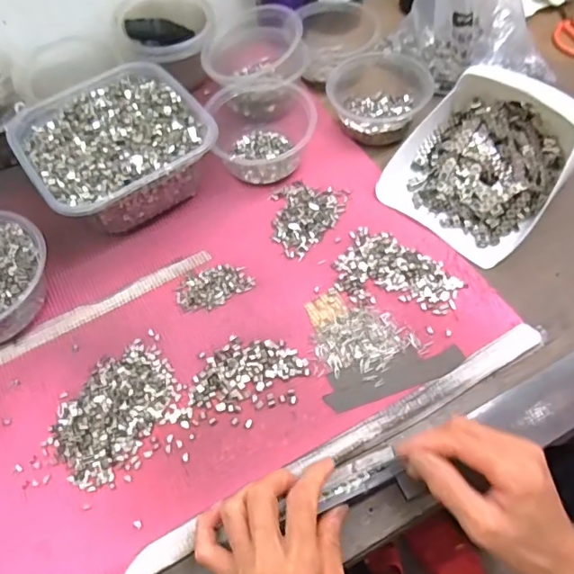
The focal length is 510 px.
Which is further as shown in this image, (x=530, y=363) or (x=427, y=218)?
(x=427, y=218)

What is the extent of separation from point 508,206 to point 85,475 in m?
0.445

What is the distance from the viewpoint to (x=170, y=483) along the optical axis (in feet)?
1.284

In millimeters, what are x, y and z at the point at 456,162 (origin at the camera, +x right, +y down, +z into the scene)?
(171, -125, 513)

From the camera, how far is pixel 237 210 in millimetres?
535

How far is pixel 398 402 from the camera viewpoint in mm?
415

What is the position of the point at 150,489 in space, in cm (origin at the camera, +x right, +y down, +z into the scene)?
(-10.4, 15.5, 38.9)

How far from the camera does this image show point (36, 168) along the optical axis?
1.562 ft

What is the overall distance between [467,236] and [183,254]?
0.283 metres

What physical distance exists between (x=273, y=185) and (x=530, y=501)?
1.213 feet

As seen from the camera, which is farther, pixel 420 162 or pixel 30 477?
pixel 420 162

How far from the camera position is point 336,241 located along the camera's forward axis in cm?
50.3

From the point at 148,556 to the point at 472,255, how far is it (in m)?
0.381

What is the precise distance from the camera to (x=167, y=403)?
0.423 metres

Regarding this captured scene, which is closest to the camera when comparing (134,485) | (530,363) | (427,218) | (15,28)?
(134,485)

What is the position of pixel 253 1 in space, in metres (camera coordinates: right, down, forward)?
(-0.044, -0.371, 0.662)

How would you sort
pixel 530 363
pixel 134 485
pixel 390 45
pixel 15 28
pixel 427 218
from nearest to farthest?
pixel 134 485 < pixel 530 363 < pixel 427 218 < pixel 15 28 < pixel 390 45

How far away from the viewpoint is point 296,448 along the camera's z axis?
1.313ft

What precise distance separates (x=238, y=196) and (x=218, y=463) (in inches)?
10.85

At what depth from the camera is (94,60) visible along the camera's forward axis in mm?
604

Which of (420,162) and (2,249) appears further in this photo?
(420,162)

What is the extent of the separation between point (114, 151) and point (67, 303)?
15.2 centimetres

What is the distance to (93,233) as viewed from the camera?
1.703 feet
